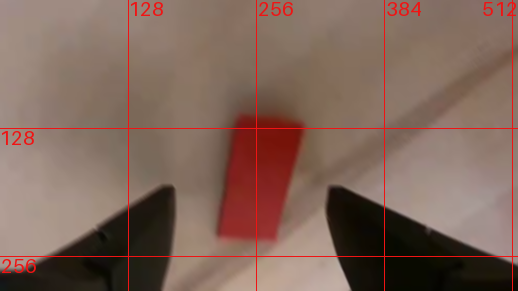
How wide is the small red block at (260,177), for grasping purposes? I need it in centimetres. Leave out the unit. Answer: 2.1
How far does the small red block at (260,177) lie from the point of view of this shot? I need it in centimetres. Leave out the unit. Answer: 11.2
